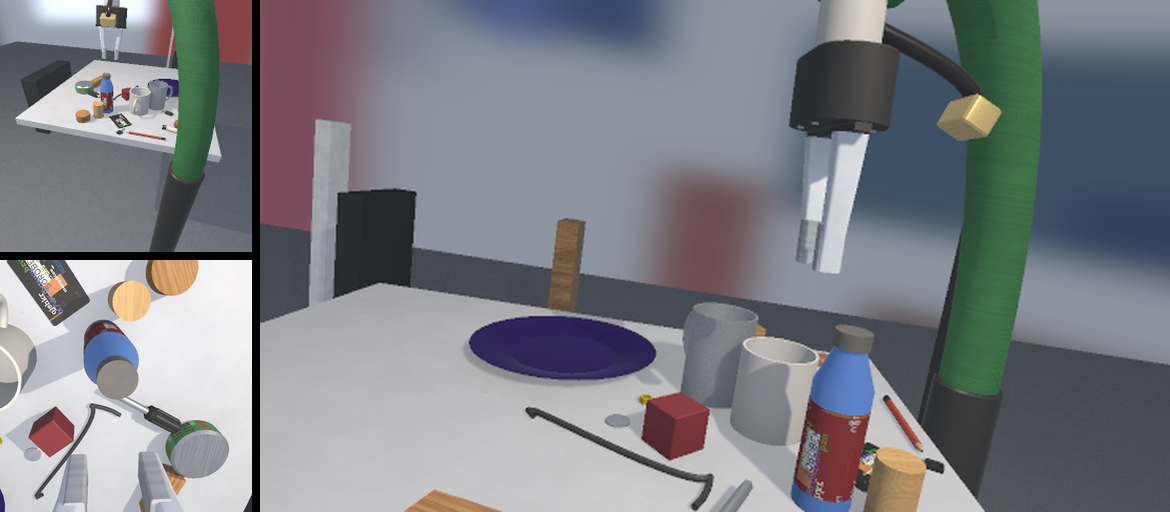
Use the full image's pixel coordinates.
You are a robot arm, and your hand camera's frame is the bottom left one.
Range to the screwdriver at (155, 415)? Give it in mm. around 339mm
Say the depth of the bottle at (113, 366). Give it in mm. around 171mm
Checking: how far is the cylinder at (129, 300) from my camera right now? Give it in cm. around 24.5cm
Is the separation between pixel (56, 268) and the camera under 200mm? no
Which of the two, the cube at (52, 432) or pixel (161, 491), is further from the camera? the cube at (52, 432)
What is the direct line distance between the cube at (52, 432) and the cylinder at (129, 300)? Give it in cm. around 18.1cm
